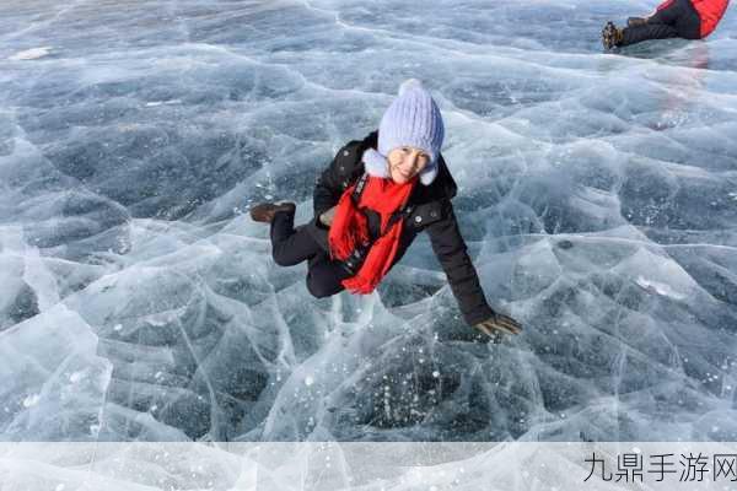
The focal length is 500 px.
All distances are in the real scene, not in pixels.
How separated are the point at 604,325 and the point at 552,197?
0.90 meters

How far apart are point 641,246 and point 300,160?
1886 millimetres

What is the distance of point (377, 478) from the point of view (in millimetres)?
1501

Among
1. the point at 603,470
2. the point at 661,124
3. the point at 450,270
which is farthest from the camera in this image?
the point at 661,124

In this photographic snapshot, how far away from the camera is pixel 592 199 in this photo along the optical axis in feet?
8.50

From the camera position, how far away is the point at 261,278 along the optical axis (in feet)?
7.21

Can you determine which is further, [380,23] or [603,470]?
[380,23]

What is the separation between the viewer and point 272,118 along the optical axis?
348 cm

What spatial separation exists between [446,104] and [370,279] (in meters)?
2.10

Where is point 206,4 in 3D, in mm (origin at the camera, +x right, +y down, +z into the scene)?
(-2182, -3261, 6695)

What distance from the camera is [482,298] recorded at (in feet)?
5.96

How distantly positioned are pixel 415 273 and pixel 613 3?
18.3 ft

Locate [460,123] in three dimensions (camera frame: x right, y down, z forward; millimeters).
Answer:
(612, -817, 3312)

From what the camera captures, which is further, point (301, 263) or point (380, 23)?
point (380, 23)

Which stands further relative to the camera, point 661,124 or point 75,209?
point 661,124

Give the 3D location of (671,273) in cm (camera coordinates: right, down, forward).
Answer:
(130, 12, 212)

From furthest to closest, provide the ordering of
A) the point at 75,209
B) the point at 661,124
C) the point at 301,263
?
the point at 661,124 → the point at 75,209 → the point at 301,263

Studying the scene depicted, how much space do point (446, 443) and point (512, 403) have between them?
0.91 feet

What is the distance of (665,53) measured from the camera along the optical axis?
443cm

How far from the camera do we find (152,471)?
1.54 metres

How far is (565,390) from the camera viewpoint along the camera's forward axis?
171 cm

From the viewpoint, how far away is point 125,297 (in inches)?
83.2

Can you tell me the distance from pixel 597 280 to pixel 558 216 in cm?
48
